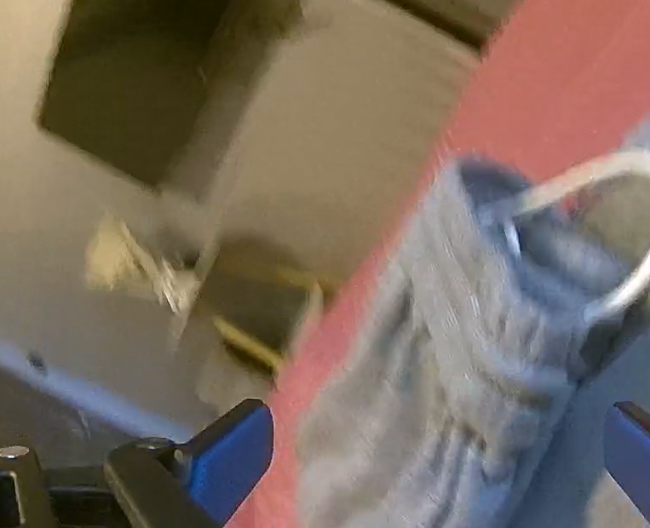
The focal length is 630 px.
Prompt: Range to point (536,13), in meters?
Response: about 0.536 meters

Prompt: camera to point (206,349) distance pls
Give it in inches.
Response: about 105.0 inches

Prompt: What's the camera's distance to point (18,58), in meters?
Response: about 2.101 meters

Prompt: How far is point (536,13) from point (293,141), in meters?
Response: about 1.691 meters

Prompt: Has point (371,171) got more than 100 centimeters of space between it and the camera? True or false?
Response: true

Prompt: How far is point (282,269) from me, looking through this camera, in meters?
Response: about 2.445 meters

